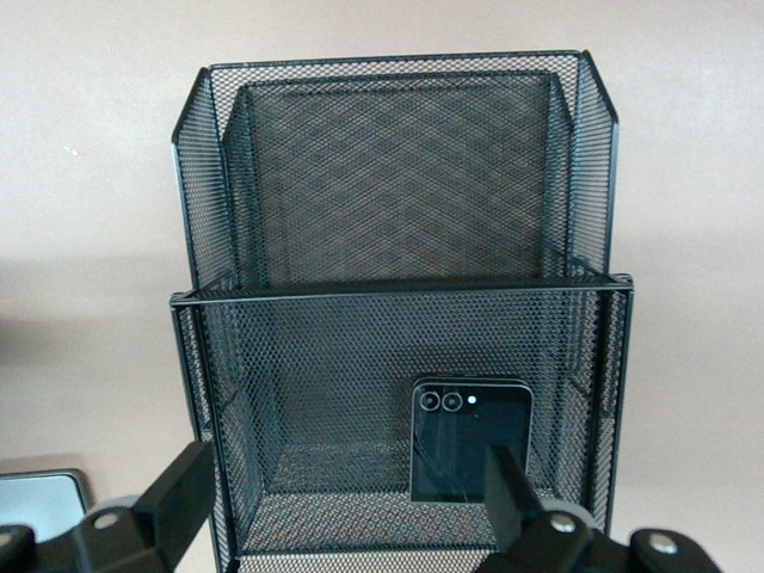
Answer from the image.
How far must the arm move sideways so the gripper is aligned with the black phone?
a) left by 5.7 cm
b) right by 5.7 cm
b
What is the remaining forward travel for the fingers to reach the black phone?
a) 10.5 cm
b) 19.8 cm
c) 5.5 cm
a
